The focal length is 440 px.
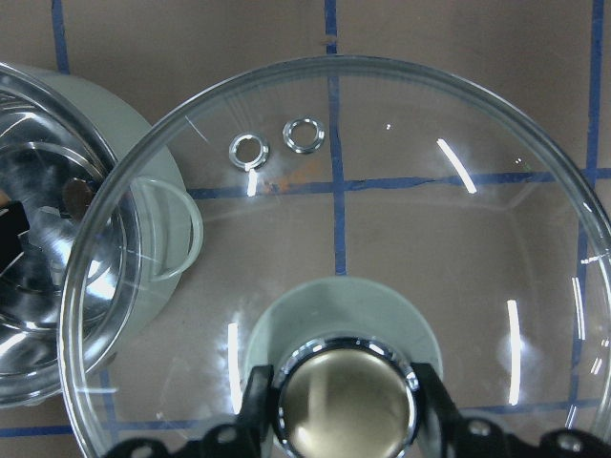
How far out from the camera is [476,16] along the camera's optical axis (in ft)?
1.269

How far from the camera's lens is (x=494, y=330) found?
417 millimetres

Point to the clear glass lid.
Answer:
(457,173)

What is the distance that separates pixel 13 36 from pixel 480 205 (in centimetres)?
44.7

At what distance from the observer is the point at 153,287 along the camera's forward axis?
324 millimetres

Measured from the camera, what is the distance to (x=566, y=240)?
1.308 feet

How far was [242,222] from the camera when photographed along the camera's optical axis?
0.411 meters

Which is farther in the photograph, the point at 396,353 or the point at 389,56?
the point at 389,56

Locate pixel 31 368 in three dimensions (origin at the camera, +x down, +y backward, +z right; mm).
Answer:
(104, -328, -205)

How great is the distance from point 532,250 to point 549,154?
9.98 inches

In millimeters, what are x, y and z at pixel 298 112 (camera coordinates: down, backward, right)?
(-94, -358, -7)

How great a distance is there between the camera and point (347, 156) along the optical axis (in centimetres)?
40.2

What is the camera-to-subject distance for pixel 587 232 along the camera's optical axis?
7.44 inches

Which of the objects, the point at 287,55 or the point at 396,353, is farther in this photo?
the point at 287,55

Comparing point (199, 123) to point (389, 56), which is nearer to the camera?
point (199, 123)

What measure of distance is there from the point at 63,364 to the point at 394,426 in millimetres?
146

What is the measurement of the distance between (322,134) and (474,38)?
15.9cm

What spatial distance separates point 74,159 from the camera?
36.4cm
